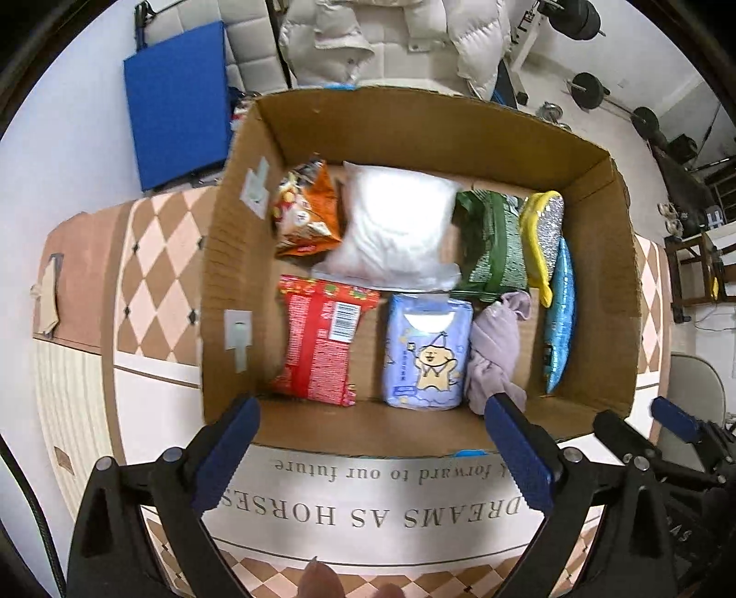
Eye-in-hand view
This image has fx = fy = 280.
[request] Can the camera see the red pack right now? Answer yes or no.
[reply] yes
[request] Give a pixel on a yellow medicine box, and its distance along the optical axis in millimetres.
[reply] no yellow medicine box visible
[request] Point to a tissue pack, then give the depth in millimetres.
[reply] (x=428, y=355), 234 millimetres
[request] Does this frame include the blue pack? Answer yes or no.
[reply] yes
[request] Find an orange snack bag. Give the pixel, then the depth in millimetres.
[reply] (x=307, y=210), 215 millimetres
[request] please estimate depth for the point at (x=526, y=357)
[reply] about 260 millimetres
